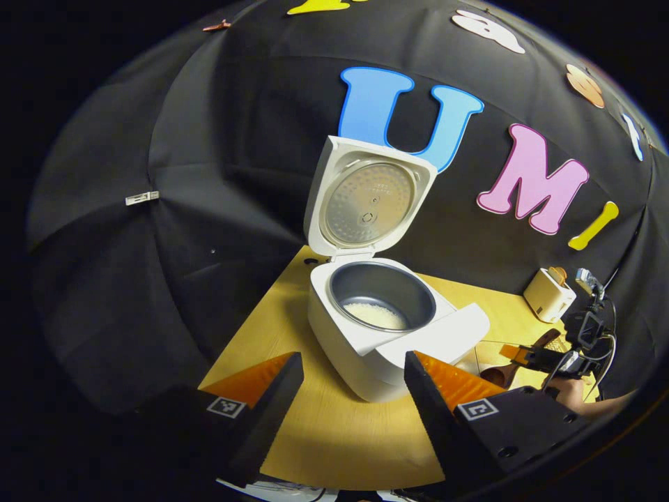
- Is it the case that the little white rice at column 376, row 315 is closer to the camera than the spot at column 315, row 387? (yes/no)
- No
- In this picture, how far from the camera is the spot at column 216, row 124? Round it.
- 45 centimetres
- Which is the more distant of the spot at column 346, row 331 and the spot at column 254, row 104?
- The spot at column 254, row 104
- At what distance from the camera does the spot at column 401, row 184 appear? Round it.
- 38 centimetres
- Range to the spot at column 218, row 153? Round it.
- 51 centimetres
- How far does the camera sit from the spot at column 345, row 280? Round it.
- 45 centimetres
